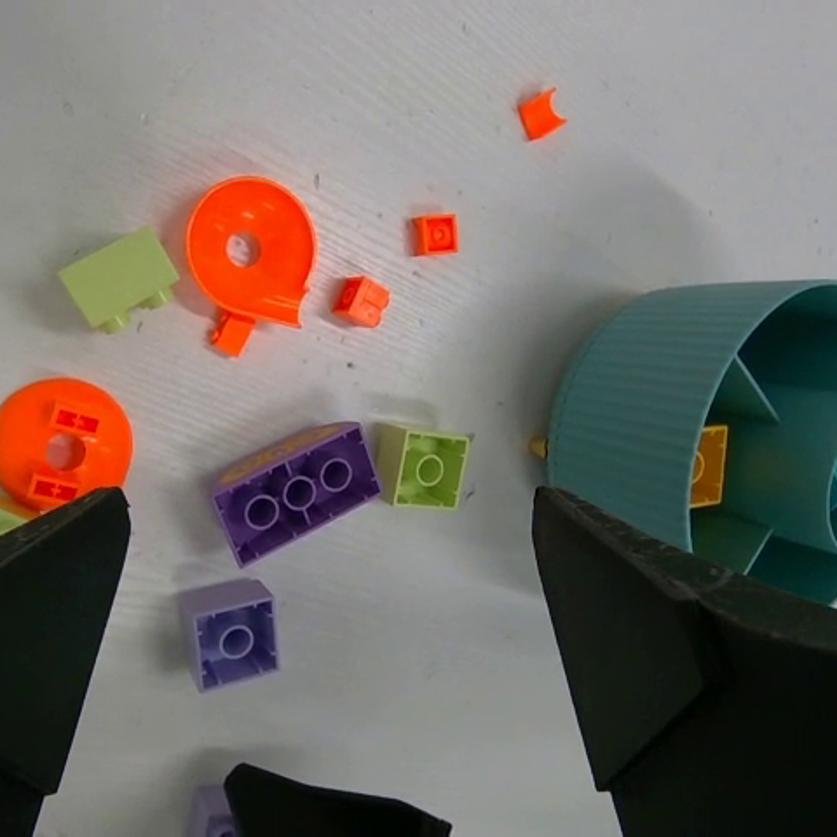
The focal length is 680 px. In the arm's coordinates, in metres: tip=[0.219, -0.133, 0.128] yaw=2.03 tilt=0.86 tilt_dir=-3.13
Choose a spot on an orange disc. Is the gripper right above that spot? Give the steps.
Orange disc: pixel (58, 436)
Going straight down, the gripper lands at: (191, 433)
Gap right in the image ~ -0.047 m
Gap up in the image ~ 0.003 m
Image right, in the arm's axes = (cos(yaw), sin(yaw)) = (cos(2.03), sin(2.03)) = (-0.443, 0.896)
Image up, in the arm's axes = (-sin(yaw), cos(yaw)) = (-0.896, -0.443)
Move = gap right * image right + gap up * image up = -0.047 * (-0.443, 0.896) + 0.003 * (-0.896, -0.443) = (0.018, -0.043) m
New position = tip + move = (0.219, -0.133) + (0.018, -0.043) = (0.237, -0.176) m
Length of the move = sqrt(0.018**2 + (-0.043)**2) = 0.047 m
Lined up (within 0.02 m)? 0.047 >= 0.02, so no
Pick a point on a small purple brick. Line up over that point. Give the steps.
Small purple brick: pixel (318, 475)
Going straight down, the gripper lands at: (191, 433)
Gap right in the image ~ 0.043 m
Gap up in the image ~ -0.015 m
Image right, in the arm's axes = (cos(yaw), sin(yaw)) = (cos(2.03), sin(2.03)) = (-0.443, 0.896)
Image up, in the arm's axes = (-sin(yaw), cos(yaw)) = (-0.896, -0.443)
Move = gap right * image right + gap up * image up = 0.043 * (-0.443, 0.896) + (-0.015) * (-0.896, -0.443) = (-0.006, 0.045) m
New position = tip + move = (0.219, -0.133) + (-0.006, 0.045) = (0.213, -0.088) m
Length of the move = sqrt((-0.006)**2 + 0.045**2) = 0.045 m
Lined up before moving (within 0.02 m)? 0.045 >= 0.02, so no
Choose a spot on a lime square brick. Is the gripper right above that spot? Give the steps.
Lime square brick: pixel (128, 274)
Going straight down, the gripper lands at: (191, 433)
Gap right in the image ~ -0.025 m
Gap up in the image ~ 0.055 m
Image right, in the arm's axes = (cos(yaw), sin(yaw)) = (cos(2.03), sin(2.03)) = (-0.443, 0.896)
Image up, in the arm's axes = (-sin(yaw), cos(yaw)) = (-0.896, -0.443)
Move = gap right * image right + gap up * image up = -0.025 * (-0.443, 0.896) + 0.055 * (-0.896, -0.443) = (-0.038, -0.047) m
New position = tip + move = (0.219, -0.133) + (-0.038, -0.047) = (0.181, -0.180) m
Length of the move = sqrt((-0.038)**2 + (-0.047)**2) = 0.060 m
Lined up (within 0.02 m)? 0.060 >= 0.02, so no
